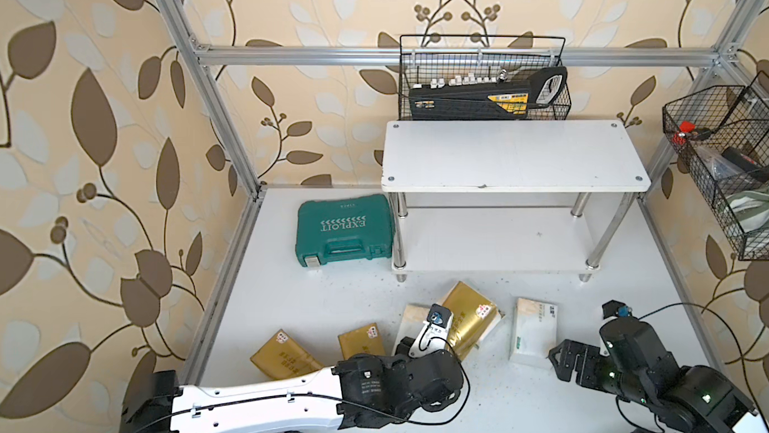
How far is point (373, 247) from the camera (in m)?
1.034
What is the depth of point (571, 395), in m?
0.851
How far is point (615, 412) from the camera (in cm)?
63.0
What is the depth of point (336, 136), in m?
1.122
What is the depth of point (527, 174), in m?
0.771
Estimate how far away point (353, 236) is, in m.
1.056
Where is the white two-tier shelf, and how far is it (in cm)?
(593, 161), 79.3 cm
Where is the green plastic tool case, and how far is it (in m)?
(351, 229), 1.069 m
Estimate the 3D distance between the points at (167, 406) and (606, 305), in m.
0.653
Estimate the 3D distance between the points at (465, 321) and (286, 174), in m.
0.782
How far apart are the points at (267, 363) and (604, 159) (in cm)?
78.3
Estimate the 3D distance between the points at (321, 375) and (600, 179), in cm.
59.0
